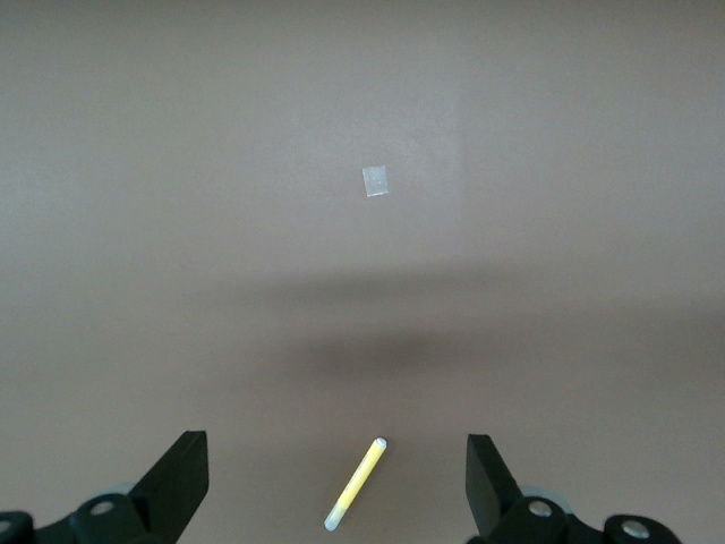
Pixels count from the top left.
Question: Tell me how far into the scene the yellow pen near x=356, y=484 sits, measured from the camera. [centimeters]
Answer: about 51.6 centimeters

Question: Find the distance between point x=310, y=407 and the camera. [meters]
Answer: about 0.513 meters

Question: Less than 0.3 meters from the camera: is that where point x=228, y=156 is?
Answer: no

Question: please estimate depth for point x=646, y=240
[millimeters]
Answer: about 466 millimeters

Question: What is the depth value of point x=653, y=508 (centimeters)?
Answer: about 51.6 centimeters

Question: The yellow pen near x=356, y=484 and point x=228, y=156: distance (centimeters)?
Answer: about 40.0 centimeters

